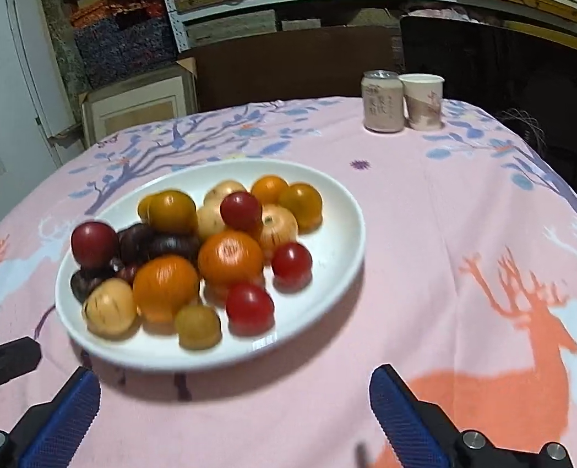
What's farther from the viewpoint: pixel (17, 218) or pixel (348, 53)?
Pixel (348, 53).
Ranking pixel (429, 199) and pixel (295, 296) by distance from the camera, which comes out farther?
Pixel (429, 199).
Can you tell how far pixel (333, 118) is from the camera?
0.560m.
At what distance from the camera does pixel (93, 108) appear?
1.395m.
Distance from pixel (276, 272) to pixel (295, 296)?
0.021m.
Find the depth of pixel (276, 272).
0.230m.
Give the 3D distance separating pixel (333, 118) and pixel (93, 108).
1.383m.
